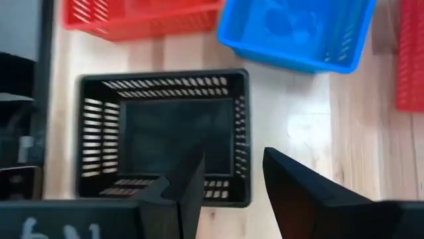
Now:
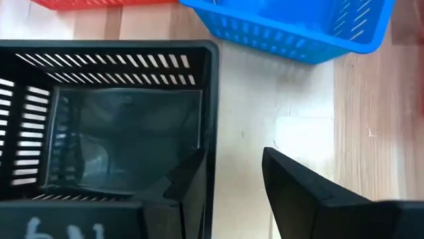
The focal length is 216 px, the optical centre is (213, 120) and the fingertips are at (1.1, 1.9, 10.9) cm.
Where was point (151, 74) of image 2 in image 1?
[197, 91]
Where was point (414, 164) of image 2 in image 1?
[390, 144]
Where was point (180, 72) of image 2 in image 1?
[217, 87]
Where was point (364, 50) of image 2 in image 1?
[346, 72]
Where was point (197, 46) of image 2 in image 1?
[233, 72]
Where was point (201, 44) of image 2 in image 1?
[236, 71]
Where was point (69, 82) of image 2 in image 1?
[133, 97]
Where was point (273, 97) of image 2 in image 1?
[285, 99]
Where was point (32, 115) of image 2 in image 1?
[110, 123]
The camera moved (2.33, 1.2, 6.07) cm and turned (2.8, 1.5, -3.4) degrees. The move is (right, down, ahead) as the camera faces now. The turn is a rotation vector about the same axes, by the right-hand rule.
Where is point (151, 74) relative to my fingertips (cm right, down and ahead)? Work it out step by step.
Match in image 1: (197, 91)
Lens distortion: small
Corrected for the turn = (197, 91) rotated by (-2.8, -1.5, 3.4) degrees = (193, 101)
Shift in x = 193 - 151 = 42 px
Pixels from centre = 193 - 213 = -20 px
Depth = (focal length * move right - pixels from centre * move ahead) / shift = (216 * 2.33 - (-20) * 6.07) / 42 = (503.28 - (-121.4)) / 42 = 624.68 / 42 = 14.9 cm
Right of the camera = (x - centre x) * depth / focal length = (151 - 213) * 14.9 / 216 = -4.3 cm
Down from the camera = (y - centre y) * depth / focal length = (74 - 120) * 14.9 / 216 = -3.2 cm
From the fingertips = (right, down, depth) - fingertips = (-4.3, -3.2, 14.9) - (1.1, 1.9, 10.9) = (-5.4, -5.1, 4.0) cm
Between the fingers? no
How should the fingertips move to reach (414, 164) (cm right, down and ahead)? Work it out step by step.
Match in image 1: (390, 144)
Lens distortion: small
Corrected for the turn = (390, 144) rotated by (-2.8, -1.5, 3.4) degrees = (380, 164)
Shift in x = 380 - 414 = -34 px
Pixels from centre = 380 - 213 = 167 px
Depth = (focal length * move right - pixels from centre * move ahead) / shift = (216 * 2.33 - 167 * 6.07) / (-34) = (503.28 - 1013.69) / (-34) = -510.41 / (-34) = 15.0 cm
Right of the camera: about 14.2 cm
Down from the camera: about 3.1 cm
From the fingertips = (right, down, depth) - fingertips = (14.2, 3.1, 15.0) - (1.1, 1.9, 10.9) = (13.1, 1.2, 4.1) cm
Between the fingers? no
